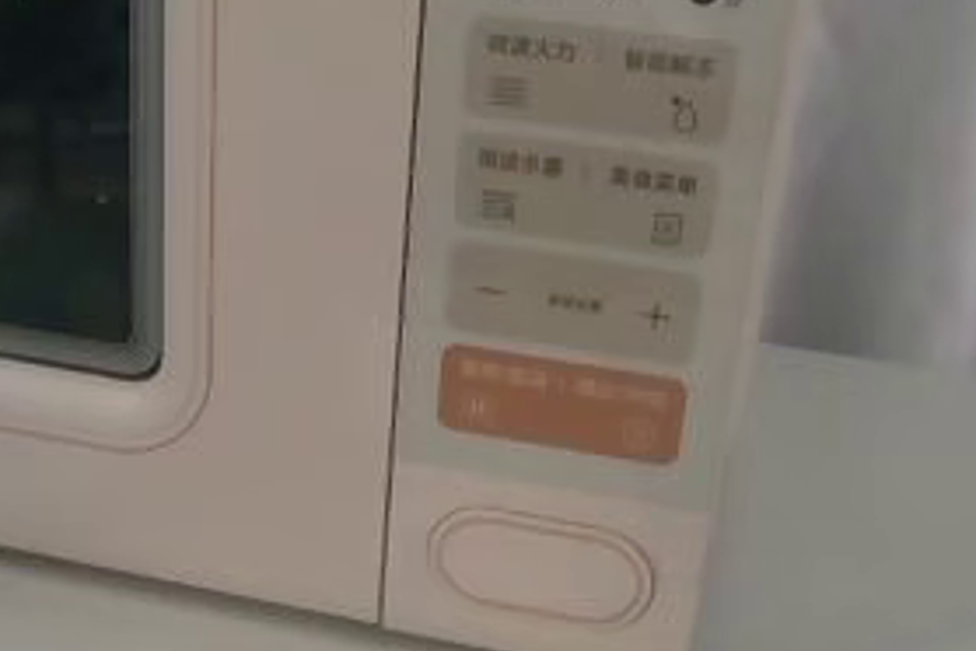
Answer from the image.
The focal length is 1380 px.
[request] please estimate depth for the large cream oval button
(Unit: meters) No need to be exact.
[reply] 0.35 m
